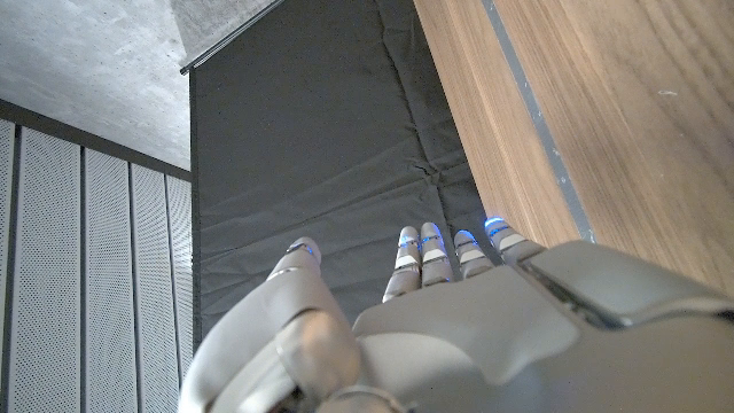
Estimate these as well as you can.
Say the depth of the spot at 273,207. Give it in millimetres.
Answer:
About 771 millimetres from the camera.
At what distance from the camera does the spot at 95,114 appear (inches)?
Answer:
The spot at 95,114 sits about 51.9 inches away.
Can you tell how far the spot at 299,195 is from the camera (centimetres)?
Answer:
Maybe 74.6 centimetres.
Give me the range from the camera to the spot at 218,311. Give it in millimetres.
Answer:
758 millimetres from the camera.
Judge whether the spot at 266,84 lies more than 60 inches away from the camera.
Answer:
No
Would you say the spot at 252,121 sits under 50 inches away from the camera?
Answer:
Yes
